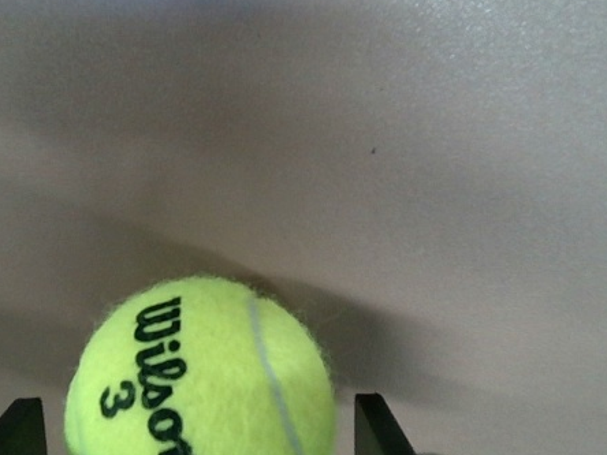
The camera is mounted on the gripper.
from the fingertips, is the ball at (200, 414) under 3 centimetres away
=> no
